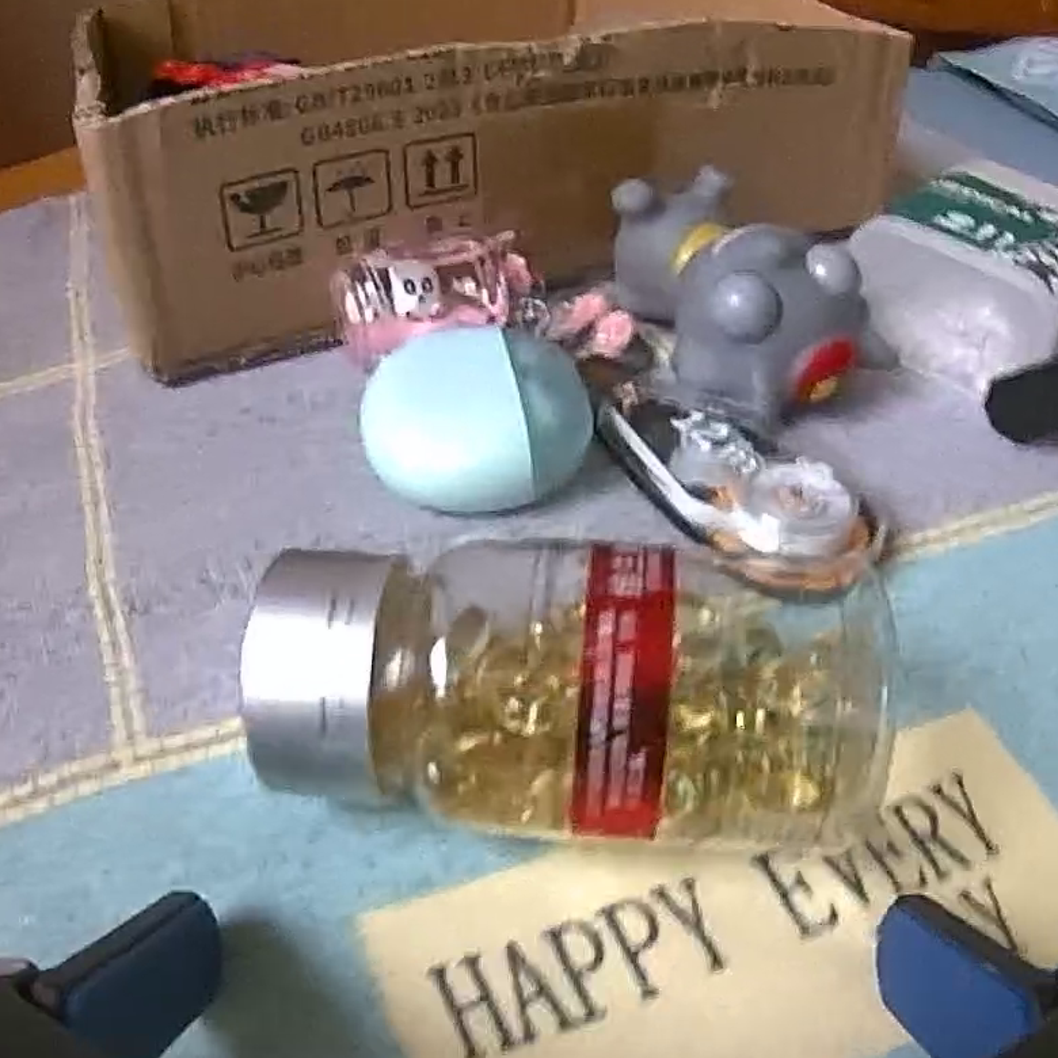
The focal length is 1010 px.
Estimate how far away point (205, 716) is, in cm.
18.0
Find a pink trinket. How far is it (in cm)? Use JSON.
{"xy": [414, 290], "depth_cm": 24.2}
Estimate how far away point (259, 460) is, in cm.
23.0
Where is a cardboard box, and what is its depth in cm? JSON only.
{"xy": [495, 148], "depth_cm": 24.3}
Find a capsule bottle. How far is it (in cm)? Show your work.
Position in the image: (575, 688)
Endpoints: (238, 674), (892, 709)
Apparent size = √((892 − 238)² + (709 − 674)²) = 655 px
Real size ≈ 9.4 cm
Distance = focal length × real size / apparent size = 1010 × 9.4 / 655 = 14.5 cm
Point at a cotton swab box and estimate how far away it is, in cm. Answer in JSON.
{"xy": [984, 276], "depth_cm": 22.8}
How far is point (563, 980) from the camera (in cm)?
14.8
